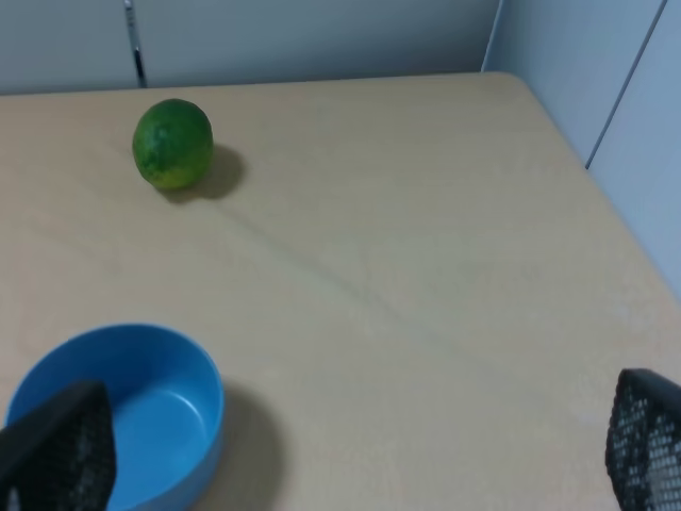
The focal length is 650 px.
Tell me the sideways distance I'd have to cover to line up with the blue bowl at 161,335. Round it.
Around 10 cm left.

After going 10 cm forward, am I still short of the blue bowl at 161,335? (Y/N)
Y

